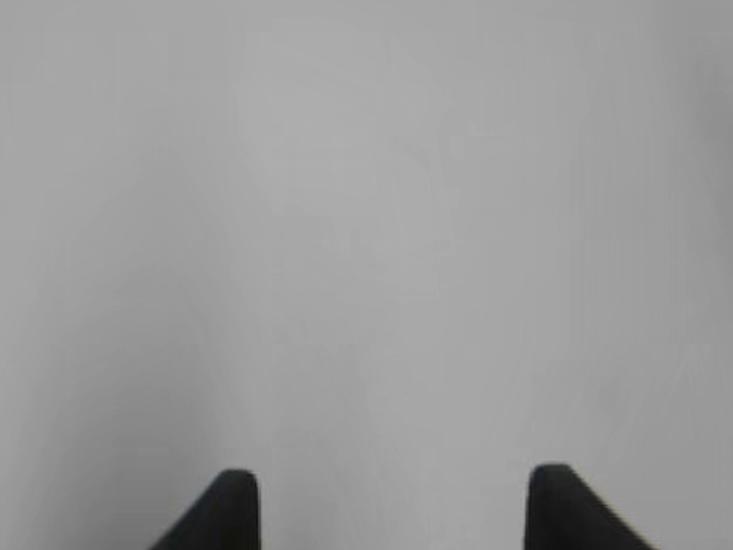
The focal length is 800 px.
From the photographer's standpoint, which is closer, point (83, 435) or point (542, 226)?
point (83, 435)

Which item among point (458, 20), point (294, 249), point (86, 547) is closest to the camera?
point (86, 547)

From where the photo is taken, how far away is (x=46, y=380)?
0.374m

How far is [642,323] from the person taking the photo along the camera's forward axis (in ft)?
1.338

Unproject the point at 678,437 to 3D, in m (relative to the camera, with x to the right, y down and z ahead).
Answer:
(0.148, 0.077, 0.376)

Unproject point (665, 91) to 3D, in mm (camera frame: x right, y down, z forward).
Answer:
(184, -113, 494)

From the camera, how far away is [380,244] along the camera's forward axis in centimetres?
42.4

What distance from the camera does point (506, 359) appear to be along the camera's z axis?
0.393 metres

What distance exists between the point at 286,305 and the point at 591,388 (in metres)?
0.156

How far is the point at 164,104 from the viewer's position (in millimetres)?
465

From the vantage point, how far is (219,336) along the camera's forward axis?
39.0 centimetres

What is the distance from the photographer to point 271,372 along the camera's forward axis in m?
0.382

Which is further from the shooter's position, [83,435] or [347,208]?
[347,208]

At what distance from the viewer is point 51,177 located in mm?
433

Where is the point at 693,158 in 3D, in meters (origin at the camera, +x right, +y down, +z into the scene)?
(0.191, -0.068, 0.467)

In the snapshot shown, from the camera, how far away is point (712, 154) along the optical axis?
46.9cm

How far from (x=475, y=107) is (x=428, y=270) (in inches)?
4.70

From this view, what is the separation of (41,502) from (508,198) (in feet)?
0.912

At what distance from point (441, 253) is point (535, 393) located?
0.293ft

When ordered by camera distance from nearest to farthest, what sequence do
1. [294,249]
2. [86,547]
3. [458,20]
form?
[86,547] → [294,249] → [458,20]

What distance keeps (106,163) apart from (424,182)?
17.5 centimetres

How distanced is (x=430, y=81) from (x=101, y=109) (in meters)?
0.193

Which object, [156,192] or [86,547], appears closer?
[86,547]
